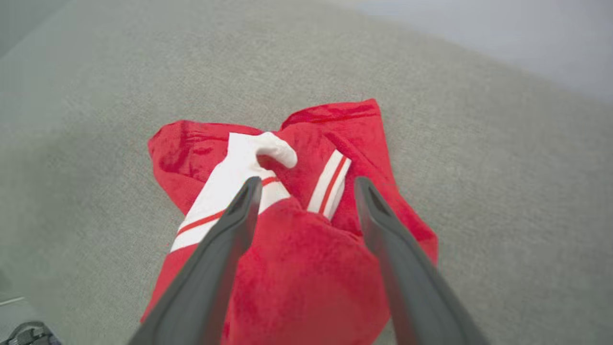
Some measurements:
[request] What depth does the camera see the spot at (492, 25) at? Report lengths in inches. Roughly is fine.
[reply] It's 14 in away.
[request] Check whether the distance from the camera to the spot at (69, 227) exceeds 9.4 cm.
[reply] Yes.
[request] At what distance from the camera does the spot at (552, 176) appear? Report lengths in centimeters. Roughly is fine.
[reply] Its depth is about 20 cm.
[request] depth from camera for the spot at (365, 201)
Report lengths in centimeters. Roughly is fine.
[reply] 9 cm, roughly.
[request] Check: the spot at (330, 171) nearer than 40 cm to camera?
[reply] Yes.
